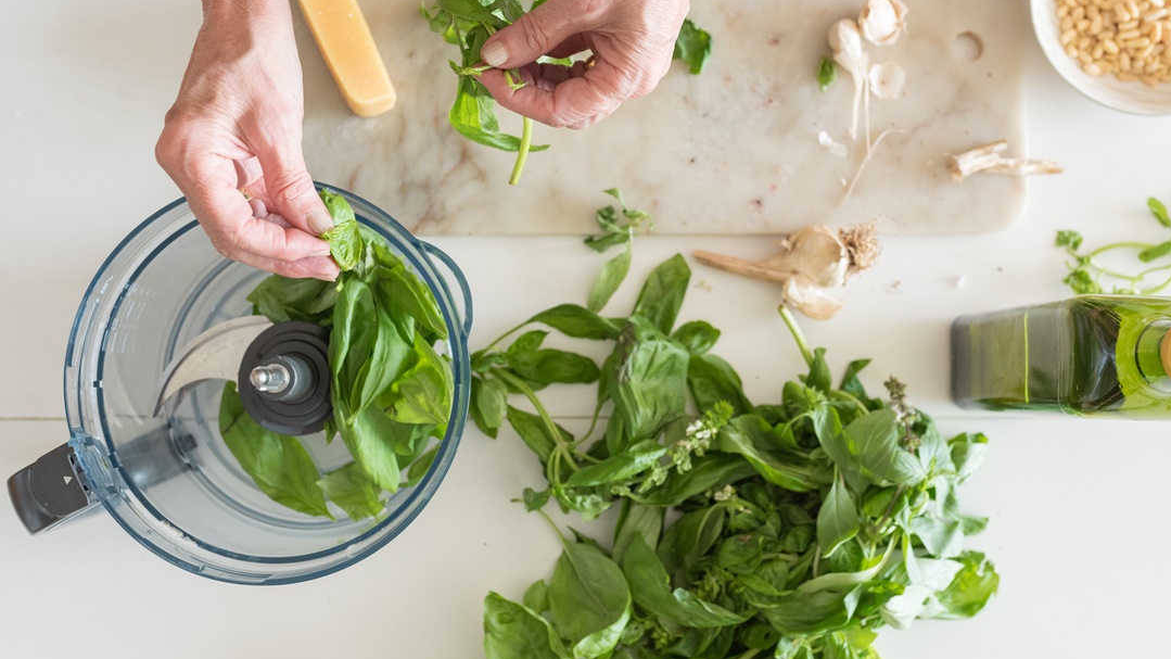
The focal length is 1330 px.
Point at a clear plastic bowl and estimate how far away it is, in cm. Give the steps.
Location: (189, 442)
Edges: (91, 286), (365, 556)
Size in pixels = √((365 - 91)² + (556 - 286)²) = 385 px
True size ≈ 20.7 cm
Distance = focal length · true size / size in pixels = 1330 · 20.7 / 385 = 71.5 cm
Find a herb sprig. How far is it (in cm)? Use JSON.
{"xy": [470, 37], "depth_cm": 65.9}
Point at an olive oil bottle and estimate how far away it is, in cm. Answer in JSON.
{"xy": [1102, 357], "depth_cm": 66.8}
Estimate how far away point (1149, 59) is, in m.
0.802
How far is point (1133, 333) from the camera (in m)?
0.656
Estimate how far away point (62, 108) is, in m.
0.795
